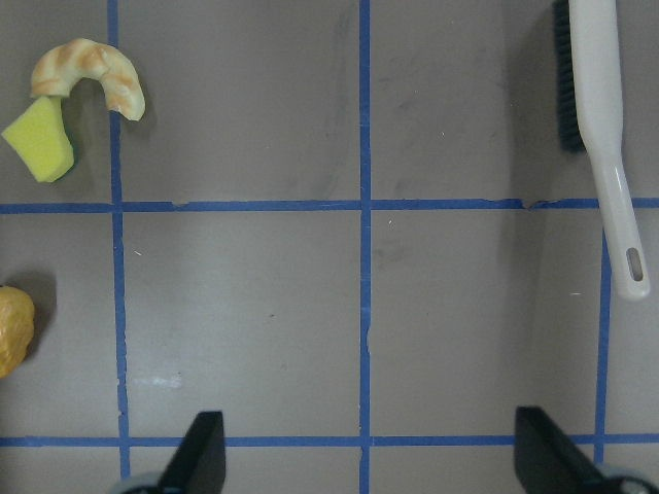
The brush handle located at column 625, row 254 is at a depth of 39.0 centimeters.
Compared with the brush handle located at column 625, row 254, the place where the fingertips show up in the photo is lower.
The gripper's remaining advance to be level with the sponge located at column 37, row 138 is 29.6 centimeters.
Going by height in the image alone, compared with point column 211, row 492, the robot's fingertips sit higher.
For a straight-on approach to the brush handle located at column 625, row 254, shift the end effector 22.8 centimeters to the right and 3.1 centimeters up.
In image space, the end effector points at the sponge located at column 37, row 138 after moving up.
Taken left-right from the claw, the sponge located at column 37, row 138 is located 28.7 centimeters to the left.
